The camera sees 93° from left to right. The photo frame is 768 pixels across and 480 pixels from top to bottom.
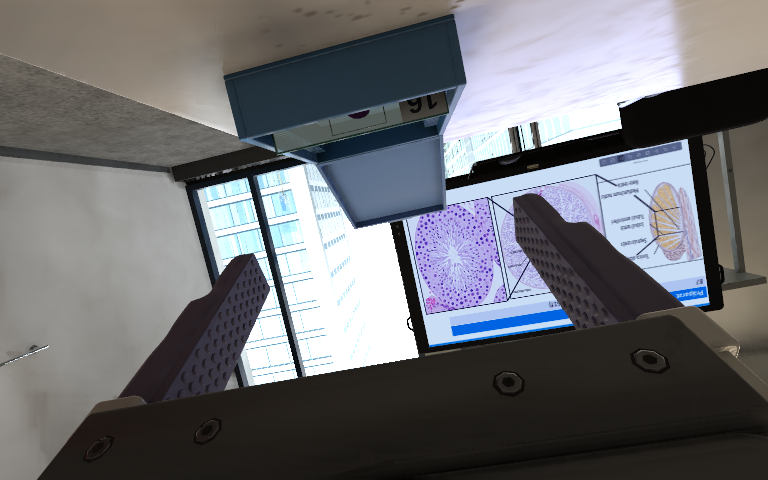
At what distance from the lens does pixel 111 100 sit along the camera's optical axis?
5.973 feet

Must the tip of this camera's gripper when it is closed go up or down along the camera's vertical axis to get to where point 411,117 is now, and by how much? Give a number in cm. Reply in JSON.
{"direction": "up", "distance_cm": 5.4}

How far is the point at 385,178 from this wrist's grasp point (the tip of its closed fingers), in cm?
13.4

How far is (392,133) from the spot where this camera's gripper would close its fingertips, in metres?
0.104

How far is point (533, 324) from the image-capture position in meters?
2.063

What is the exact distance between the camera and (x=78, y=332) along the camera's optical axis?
232.2cm

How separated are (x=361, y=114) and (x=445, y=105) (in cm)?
3.5

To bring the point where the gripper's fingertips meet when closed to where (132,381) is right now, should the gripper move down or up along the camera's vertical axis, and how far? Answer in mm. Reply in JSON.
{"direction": "down", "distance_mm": 35}

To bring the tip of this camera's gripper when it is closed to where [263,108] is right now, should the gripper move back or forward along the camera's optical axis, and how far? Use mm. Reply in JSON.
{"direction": "back", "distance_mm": 19}

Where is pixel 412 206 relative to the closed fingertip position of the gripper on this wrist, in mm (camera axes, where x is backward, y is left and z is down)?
(-171, -26, -32)

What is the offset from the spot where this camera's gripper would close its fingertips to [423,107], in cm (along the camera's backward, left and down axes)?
(0.2, -1.7, -5.8)

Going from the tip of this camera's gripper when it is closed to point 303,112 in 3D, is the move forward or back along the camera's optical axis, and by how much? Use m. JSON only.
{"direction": "back", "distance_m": 0.020}

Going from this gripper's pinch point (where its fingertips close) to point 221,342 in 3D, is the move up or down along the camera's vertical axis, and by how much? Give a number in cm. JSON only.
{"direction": "down", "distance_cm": 3.1}

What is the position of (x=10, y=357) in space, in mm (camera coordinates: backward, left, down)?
(-1933, 1991, 626)

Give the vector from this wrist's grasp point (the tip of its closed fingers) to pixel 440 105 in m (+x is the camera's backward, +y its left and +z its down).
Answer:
(0.002, -0.024, -0.058)

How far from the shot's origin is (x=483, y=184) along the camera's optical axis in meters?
2.003

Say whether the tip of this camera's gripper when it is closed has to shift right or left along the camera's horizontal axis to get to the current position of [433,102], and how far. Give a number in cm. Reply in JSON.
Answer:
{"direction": "right", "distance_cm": 2.1}

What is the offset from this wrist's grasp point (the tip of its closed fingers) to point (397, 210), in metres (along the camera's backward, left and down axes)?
(-0.173, -0.012, -0.029)
